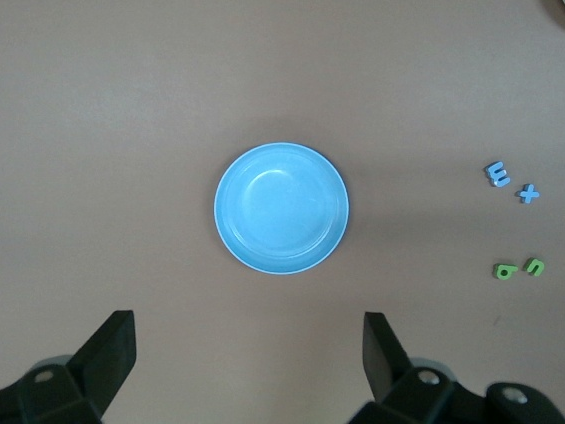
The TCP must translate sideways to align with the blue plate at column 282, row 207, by 2.4 cm to the right.
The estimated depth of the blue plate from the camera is 59.6 cm.
